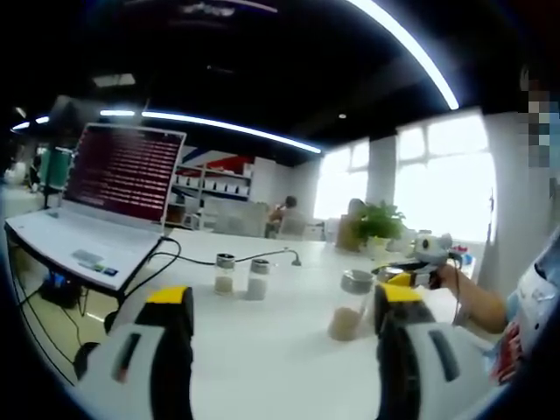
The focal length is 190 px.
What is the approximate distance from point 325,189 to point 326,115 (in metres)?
1.956

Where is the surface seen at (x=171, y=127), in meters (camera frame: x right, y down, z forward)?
(-3.044, -2.151, 3.873)

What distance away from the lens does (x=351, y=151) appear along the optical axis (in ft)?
12.209

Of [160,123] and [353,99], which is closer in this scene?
[353,99]

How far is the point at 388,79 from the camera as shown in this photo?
63.66 inches

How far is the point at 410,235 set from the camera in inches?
50.87

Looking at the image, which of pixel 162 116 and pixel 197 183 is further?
pixel 197 183

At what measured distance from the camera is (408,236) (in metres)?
1.290

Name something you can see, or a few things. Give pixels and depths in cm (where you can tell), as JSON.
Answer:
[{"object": "green potted plant", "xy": [378, 223], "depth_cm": 103.9}, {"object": "laptop", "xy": [96, 210]}, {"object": "metal-lidded jar", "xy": [350, 304], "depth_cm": 25.1}]

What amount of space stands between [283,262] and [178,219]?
468.0 centimetres

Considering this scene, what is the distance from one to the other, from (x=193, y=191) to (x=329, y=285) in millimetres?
5047

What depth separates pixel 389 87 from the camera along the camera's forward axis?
5.776ft

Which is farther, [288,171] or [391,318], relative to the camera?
[288,171]

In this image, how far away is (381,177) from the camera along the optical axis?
9.358 feet

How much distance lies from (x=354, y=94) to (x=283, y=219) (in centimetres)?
225.4

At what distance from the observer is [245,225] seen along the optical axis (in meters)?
1.697

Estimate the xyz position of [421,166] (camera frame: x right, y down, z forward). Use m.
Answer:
(2.039, -0.611, 2.133)

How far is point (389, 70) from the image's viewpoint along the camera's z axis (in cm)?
146.4
